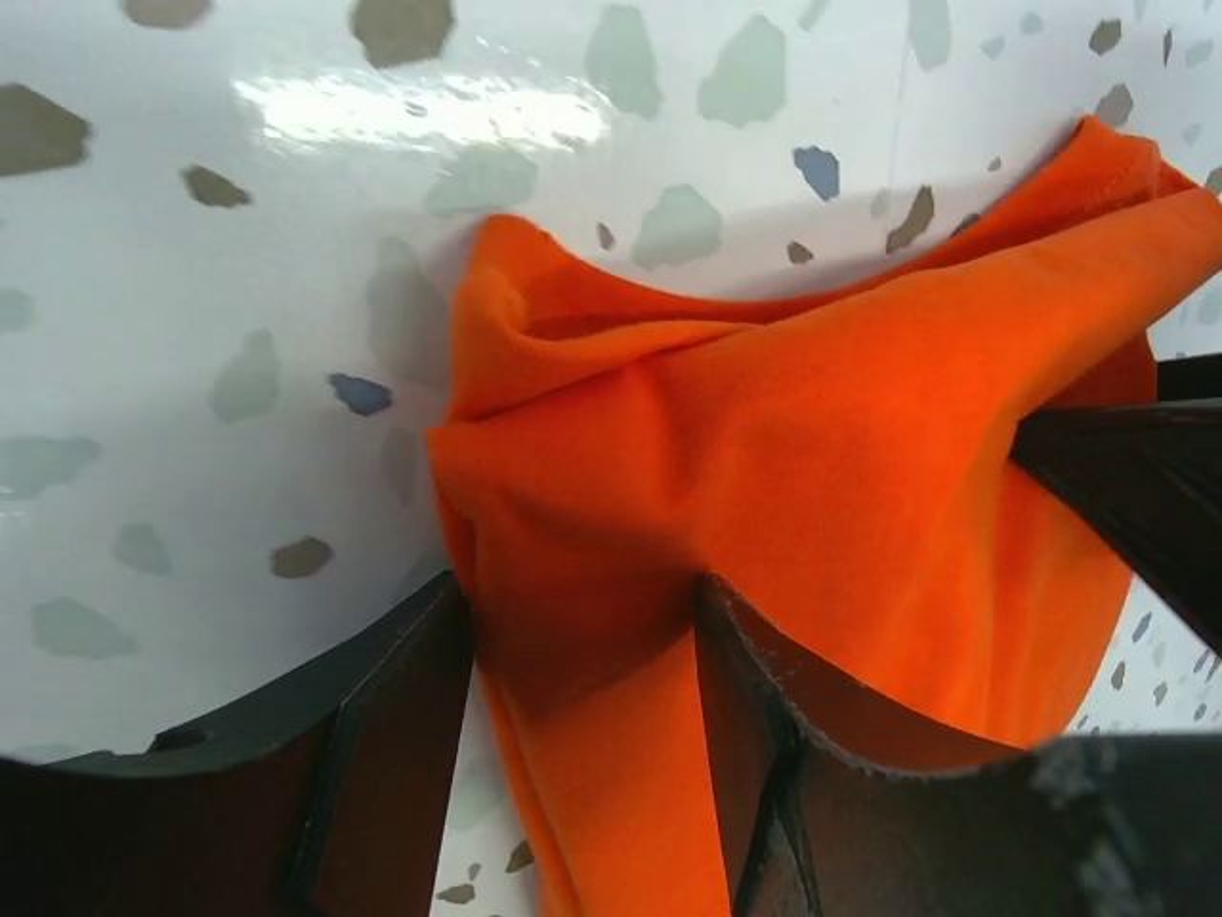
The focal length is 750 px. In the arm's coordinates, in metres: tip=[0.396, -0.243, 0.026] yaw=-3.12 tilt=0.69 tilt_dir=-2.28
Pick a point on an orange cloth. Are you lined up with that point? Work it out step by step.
Orange cloth: at (808, 447)
Going straight down, the gripper lands at: (582, 587)
Error right in the image ≈ 0.041 m
Error up in the image ≈ 0.027 m
Image right, in the arm's axes = (cos(yaw), sin(yaw)) = (cos(-3.12), sin(-3.12)) = (-1.000, -0.022)
Image up, in the arm's axes = (-sin(yaw), cos(yaw)) = (0.022, -1.000)
Move = error right * image right + error up * image up = 0.041 * (-1.000, -0.022) + 0.027 * (0.022, -1.000) = (-0.040, -0.028) m
New position = tip + move = (0.396, -0.243) + (-0.040, -0.028) = (0.356, -0.271) m
Distance to move = sqrt((-0.040)^2 + (-0.028)^2) = 0.049 m
Lined up (within 0.02 m)? 0.049 >= 0.02, so no
